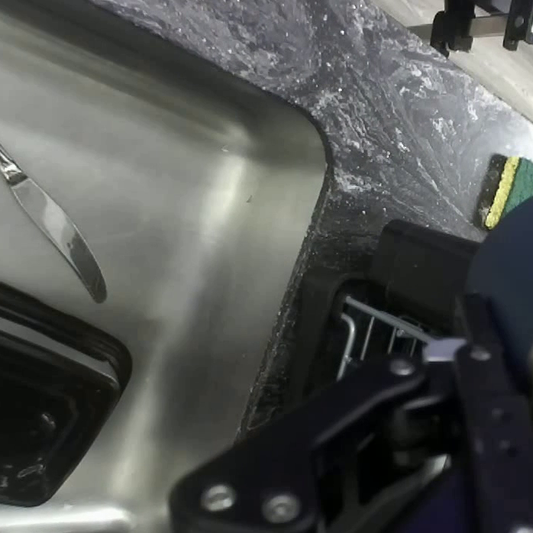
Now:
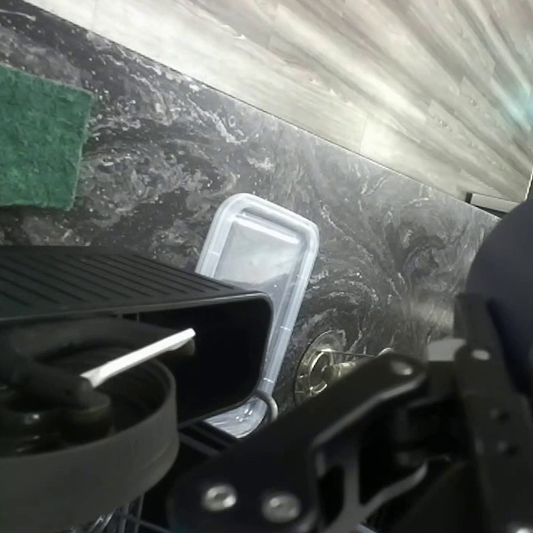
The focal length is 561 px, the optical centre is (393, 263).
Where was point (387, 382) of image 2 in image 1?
on the gripper
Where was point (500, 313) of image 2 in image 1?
on the gripper
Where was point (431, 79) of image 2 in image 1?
out of view
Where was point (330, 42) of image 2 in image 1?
out of view
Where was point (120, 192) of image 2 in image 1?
out of view
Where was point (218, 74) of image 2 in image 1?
hidden
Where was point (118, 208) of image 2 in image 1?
out of view
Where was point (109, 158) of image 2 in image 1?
out of view
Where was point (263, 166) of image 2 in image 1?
out of view
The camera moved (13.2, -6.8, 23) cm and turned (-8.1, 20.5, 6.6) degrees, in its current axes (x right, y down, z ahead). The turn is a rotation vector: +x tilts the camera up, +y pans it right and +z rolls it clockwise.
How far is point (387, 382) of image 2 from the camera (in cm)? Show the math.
Match in image 1: it moves with the camera, so can't triangulate
Depth ~ 11.6 cm
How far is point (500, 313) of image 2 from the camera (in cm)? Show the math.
Match in image 1: it moves with the camera, so can't triangulate
Depth ~ 15.1 cm
